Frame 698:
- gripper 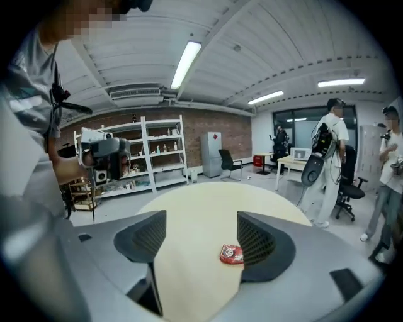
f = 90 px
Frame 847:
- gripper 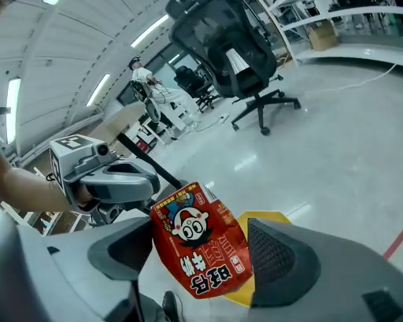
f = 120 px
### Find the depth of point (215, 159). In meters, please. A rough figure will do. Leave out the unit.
1.2

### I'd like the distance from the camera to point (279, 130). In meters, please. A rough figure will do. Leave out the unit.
0.9

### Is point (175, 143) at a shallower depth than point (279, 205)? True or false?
false

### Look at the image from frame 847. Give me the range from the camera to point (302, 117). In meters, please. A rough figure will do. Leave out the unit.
0.8

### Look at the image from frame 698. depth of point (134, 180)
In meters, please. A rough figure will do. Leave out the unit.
2.9

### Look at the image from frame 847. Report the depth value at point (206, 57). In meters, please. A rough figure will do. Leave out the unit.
0.7

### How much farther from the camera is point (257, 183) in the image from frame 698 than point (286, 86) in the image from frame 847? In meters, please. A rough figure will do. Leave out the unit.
1.3

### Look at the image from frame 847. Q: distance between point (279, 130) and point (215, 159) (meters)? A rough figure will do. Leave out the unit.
0.6

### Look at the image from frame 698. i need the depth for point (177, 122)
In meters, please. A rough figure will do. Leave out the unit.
2.7

